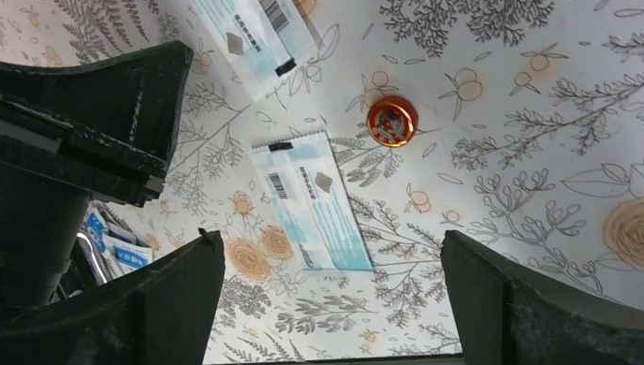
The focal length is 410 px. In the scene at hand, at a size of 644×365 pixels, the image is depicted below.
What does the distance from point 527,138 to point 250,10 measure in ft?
0.504

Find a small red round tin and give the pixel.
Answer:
[392, 121]

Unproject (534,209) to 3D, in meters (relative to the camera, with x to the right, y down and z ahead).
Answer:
(0.105, 0.013, 0.196)

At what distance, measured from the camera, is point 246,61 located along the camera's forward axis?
23.5cm

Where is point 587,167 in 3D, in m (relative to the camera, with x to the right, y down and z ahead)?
(0.118, -0.007, 0.175)

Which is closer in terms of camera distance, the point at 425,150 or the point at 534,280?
the point at 534,280

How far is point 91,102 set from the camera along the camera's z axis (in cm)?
20.1

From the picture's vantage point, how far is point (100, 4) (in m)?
0.271

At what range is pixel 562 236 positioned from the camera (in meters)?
0.195

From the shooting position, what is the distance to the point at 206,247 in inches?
5.05

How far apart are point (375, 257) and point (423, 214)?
0.050m

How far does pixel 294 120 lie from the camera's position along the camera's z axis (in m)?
0.241

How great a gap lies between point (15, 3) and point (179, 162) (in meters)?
0.173

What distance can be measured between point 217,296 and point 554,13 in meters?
0.166

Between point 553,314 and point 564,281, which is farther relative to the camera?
point 564,281

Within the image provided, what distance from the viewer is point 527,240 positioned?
20.5 centimetres

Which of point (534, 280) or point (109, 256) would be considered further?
point (109, 256)

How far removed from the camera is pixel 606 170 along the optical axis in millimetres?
172
